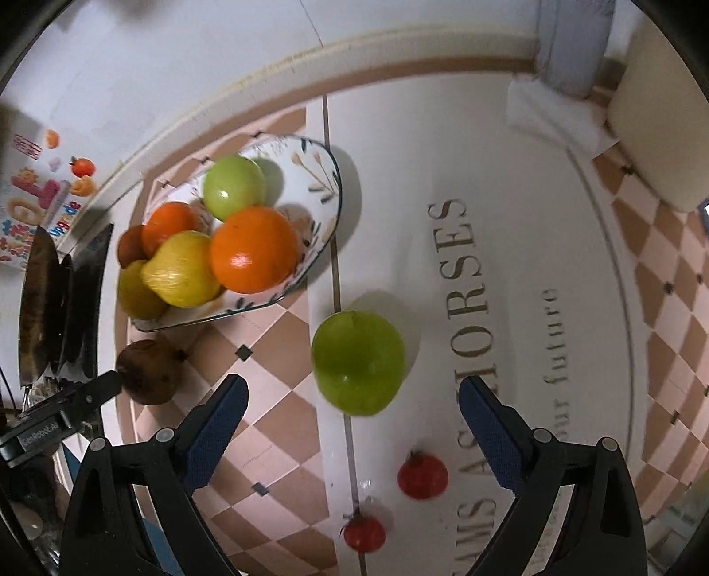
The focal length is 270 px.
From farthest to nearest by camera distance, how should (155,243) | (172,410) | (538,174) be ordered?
(172,410)
(155,243)
(538,174)

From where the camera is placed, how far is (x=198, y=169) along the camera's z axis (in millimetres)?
283

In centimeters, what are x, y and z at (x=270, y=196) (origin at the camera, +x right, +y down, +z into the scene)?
(-7.4, -9.4, 22.4)

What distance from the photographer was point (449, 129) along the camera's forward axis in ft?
0.658

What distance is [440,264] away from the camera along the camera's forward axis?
18.3 centimetres

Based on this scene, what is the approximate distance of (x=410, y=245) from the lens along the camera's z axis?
0.626 feet

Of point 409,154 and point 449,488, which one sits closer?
point 449,488

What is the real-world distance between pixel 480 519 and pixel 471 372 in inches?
4.63

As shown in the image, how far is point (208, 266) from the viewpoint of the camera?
183mm

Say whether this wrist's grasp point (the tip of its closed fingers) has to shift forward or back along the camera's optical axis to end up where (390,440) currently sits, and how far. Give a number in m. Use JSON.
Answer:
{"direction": "forward", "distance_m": 0.039}

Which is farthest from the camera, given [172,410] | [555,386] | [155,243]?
[172,410]

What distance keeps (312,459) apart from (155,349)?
16.5cm

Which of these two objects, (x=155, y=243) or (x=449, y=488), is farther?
(x=155, y=243)

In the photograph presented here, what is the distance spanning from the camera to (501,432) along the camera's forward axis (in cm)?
7.0

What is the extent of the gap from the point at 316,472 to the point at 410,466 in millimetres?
77

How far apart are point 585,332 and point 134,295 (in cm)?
37.3

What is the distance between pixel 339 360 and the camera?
0.466ft

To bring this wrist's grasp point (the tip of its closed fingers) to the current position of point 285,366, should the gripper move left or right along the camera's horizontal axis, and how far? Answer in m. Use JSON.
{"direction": "left", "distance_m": 0.052}

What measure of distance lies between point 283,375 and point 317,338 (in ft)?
0.219

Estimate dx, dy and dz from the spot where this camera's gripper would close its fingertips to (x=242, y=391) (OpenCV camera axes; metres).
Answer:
(-0.045, -0.001, -0.030)

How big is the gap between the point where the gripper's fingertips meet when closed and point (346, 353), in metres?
0.016

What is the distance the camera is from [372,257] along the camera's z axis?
196 mm

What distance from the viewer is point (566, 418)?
13.7 centimetres

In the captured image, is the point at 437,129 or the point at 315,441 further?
the point at 437,129

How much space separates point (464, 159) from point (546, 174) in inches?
2.94

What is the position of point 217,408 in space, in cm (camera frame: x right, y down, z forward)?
(-4.6, 3.7, 8.1)

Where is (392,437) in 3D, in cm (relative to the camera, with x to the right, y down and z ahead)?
(2.7, 9.2, 16.9)
